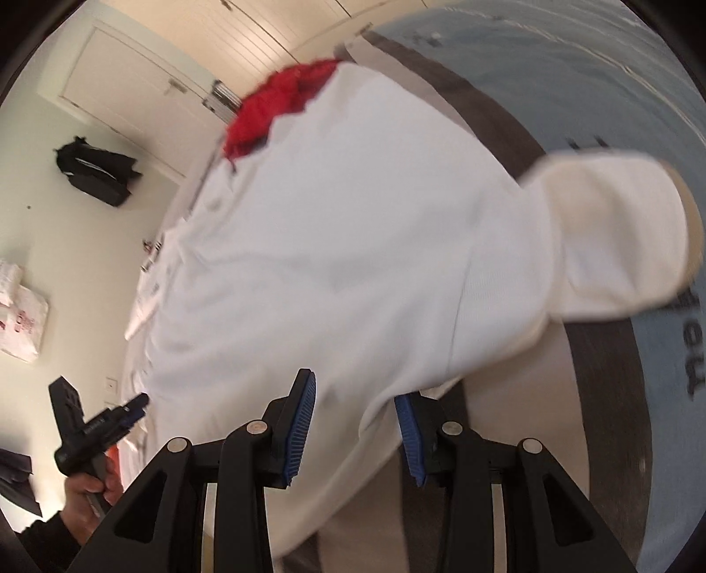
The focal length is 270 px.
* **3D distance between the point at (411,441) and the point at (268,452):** 4.7 cm
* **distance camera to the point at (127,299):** 150.6 cm
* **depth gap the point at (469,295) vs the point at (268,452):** 5.9 cm
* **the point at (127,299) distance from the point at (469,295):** 221.3 cm
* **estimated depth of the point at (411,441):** 8.4 cm
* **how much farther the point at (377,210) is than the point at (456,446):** 12.7 cm
